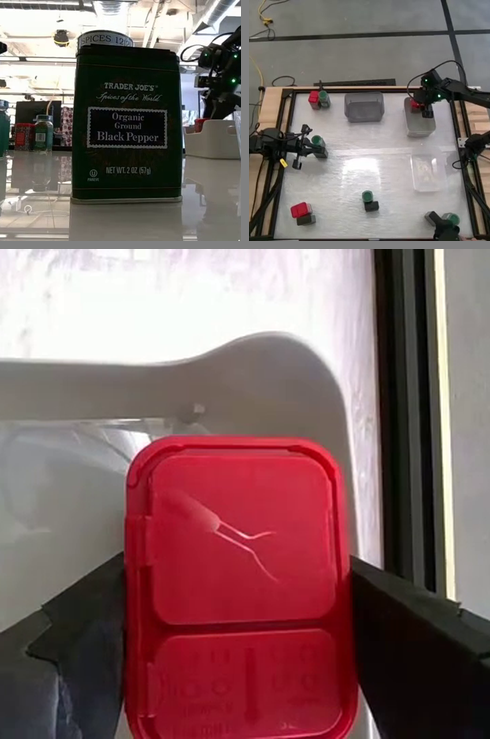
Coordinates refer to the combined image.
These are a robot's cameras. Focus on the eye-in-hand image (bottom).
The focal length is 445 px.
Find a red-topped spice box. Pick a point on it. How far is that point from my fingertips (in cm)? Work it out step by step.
Where the fingertips would meet: at (234, 571), depth ≈ 10.9 cm
Red-topped spice box: at (240, 588), depth ≈ 8.7 cm
Ahead = object depth − fingertip depth = 8.7 − 10.9 = -2.2 cm
Right of the fingertips ≈ -0.1 cm
Down from the fingertips ≈ 0.0 cm
Total distance = √(ahead² + right² + down²) = √((-2.2)² + (-0.1)² + 0.0²) = 2.2 cm
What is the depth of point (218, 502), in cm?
8.9
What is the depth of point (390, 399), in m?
0.225
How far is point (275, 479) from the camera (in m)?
0.091
